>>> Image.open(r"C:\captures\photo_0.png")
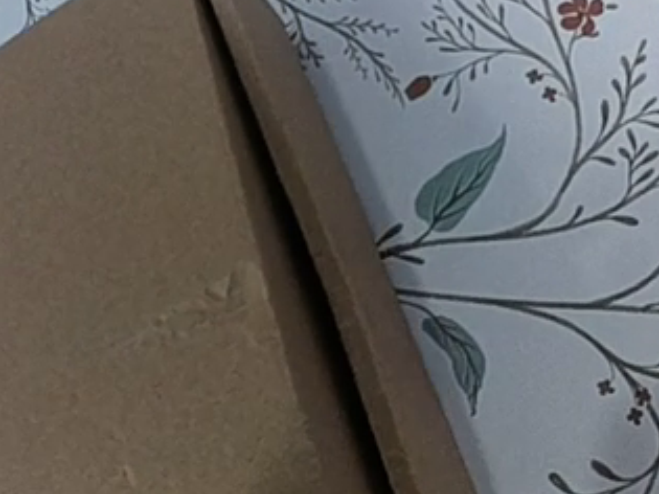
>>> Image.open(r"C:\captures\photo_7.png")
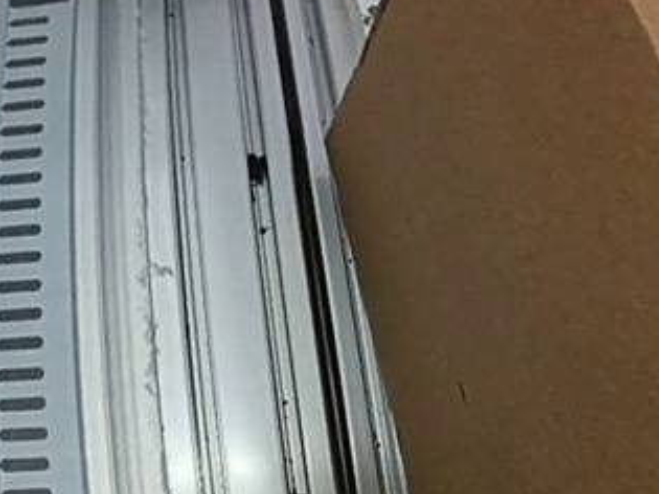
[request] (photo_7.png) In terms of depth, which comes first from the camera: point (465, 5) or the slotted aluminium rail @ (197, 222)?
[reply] point (465, 5)
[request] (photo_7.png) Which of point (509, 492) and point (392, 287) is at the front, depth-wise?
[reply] point (509, 492)
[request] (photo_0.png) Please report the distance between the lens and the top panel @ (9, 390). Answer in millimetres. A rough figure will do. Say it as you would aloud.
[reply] one hundred thirty millimetres
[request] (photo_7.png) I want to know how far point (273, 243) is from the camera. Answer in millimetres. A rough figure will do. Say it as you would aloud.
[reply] two hundred seventy-three millimetres
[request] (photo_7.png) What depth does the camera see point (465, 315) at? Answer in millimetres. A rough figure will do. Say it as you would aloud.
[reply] one hundred eighty-six millimetres
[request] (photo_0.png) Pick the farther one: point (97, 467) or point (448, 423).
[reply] point (448, 423)
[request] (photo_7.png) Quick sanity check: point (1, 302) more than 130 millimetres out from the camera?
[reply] yep
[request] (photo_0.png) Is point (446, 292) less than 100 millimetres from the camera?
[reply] nope
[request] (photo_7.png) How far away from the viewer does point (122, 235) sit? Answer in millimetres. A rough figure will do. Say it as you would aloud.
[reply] two hundred sixty-one millimetres
